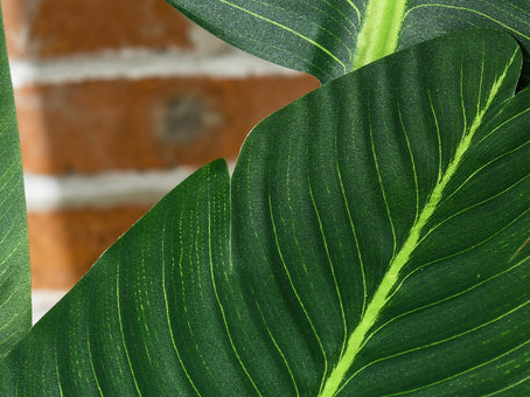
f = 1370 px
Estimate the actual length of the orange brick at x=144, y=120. around 18.5 centimeters
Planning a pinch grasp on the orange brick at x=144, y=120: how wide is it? around 5.4 centimeters
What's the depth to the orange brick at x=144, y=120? around 85.9 centimeters
